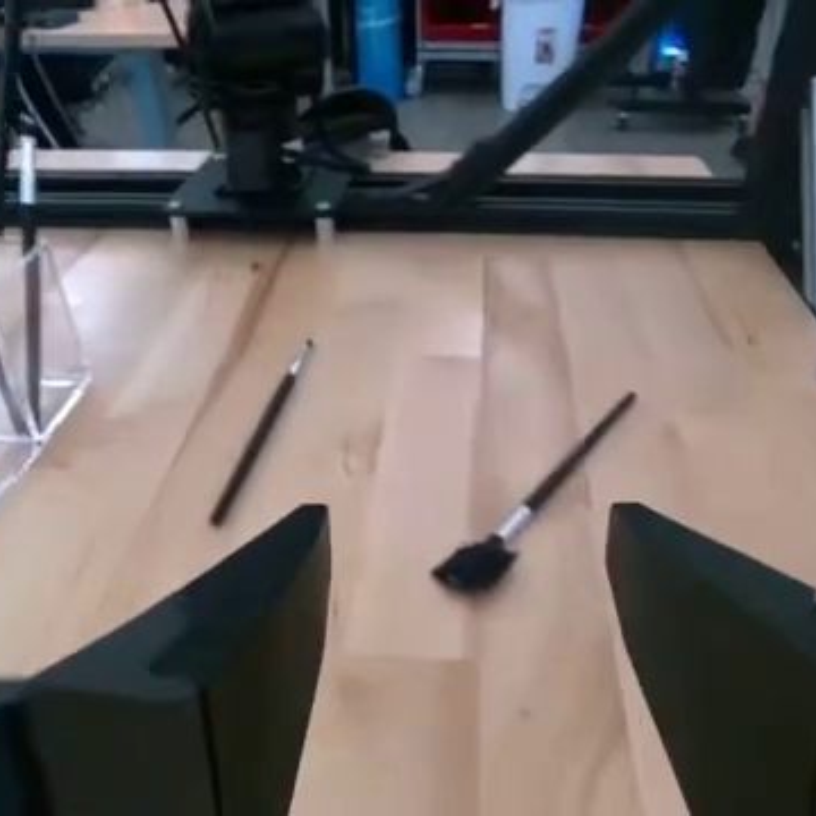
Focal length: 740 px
The estimated depth of the black-handled makeup brush located at (472, 570) from the camera is 0.274 meters.
In the gripper frame, the black-handled makeup brush located at (472, 570)'s up/down displacement from the approach line is 0.093 meters down.
